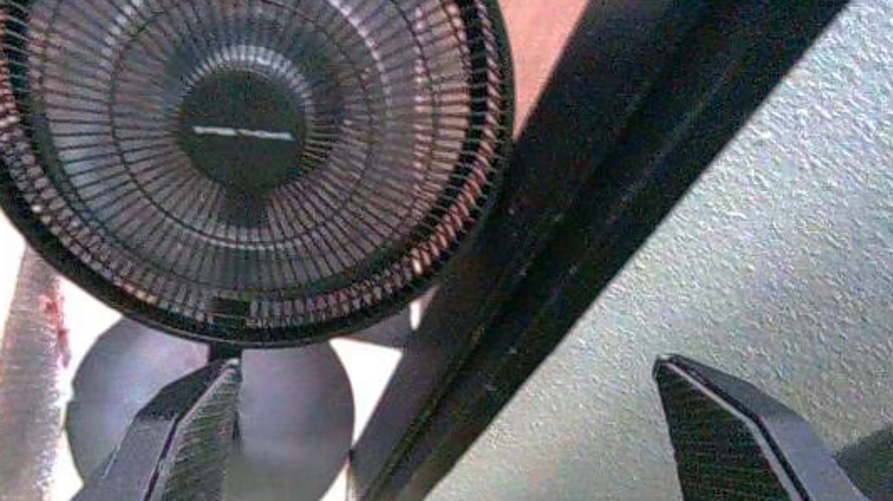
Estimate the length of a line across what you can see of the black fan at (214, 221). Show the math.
Actual size ≈ 30.4 cm
Opposite edges: (15, 221), (476, 221)
Size in pixels = 476 − 15 = 461 px
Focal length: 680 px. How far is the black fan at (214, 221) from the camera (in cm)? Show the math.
Distance = focal length × actual size / size in pixels = 680 × 30.4 / 461 = 44.8 cm
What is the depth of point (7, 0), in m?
0.38
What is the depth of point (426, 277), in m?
0.50
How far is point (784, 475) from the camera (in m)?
0.08
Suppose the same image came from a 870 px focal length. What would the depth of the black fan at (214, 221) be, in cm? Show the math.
Distance = focal length × actual size / size in pixels = 870 × 30.4 / 461 = 57.4 cm
